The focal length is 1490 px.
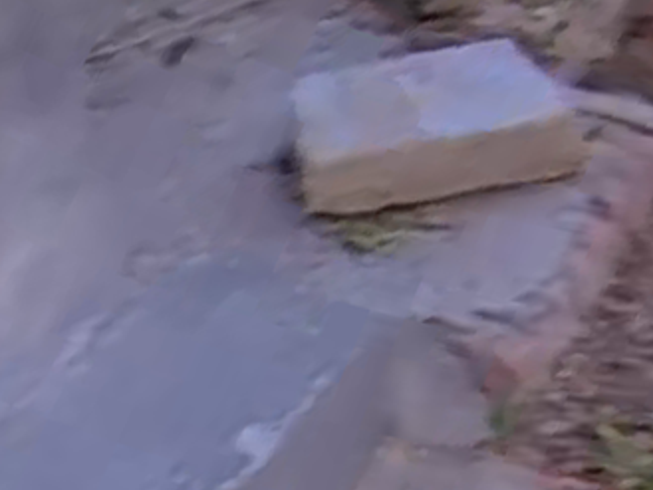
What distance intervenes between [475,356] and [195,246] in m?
0.35

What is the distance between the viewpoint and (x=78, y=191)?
1603 millimetres

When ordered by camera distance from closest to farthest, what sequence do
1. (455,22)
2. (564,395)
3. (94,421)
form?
(94,421), (564,395), (455,22)

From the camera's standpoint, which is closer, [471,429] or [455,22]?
[471,429]

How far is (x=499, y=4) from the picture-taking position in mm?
2017

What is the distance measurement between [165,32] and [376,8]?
285 mm

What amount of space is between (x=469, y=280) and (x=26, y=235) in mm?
511

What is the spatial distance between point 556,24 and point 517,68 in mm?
226

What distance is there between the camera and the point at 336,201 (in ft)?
5.86

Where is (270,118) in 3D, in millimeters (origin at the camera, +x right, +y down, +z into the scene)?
(-68, -155, 1825)

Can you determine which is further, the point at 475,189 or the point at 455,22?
the point at 455,22

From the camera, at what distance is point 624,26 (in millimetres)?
2072

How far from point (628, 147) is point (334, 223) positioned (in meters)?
0.37

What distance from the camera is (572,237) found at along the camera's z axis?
5.674 ft

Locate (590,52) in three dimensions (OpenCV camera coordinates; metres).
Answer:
(0.357, -0.261, 2.043)

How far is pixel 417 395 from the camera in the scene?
1684mm

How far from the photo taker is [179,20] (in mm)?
2021

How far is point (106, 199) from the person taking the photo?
5.472 feet

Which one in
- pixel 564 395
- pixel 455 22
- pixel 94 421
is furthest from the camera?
pixel 455 22

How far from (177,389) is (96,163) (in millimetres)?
262

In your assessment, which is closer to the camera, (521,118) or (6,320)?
(6,320)

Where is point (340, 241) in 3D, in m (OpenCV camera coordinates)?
(0.016, -0.005, 1.775)

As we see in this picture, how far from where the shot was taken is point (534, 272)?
1.72 metres
